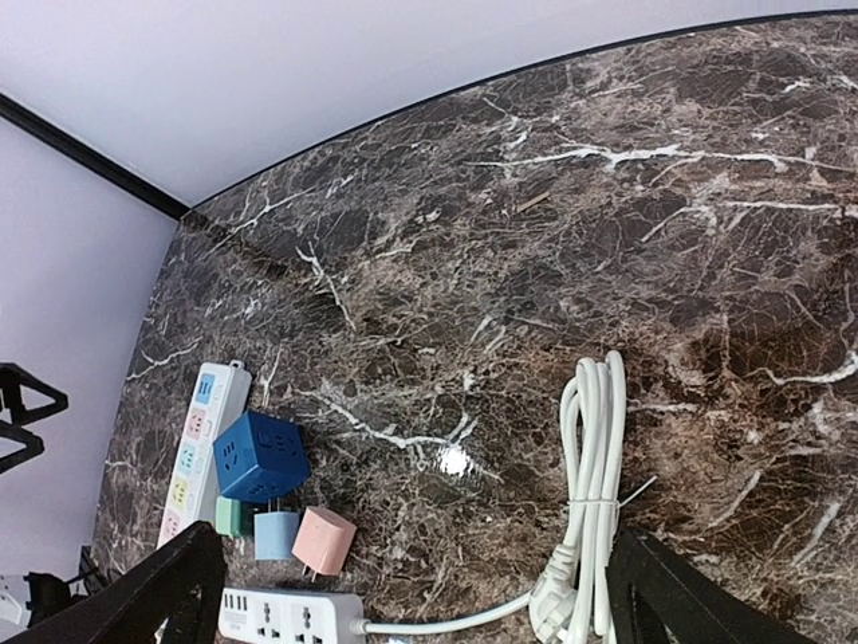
**Does the right half of the photo contain less or more of the dark blue plug block seen at (260, 459) than the left half?
(A) less (B) more**
(A) less

**Which answer, left or right, is the true side of the gripper where the pink adapter sits in the camera view?
(A) left (B) right**
(A) left

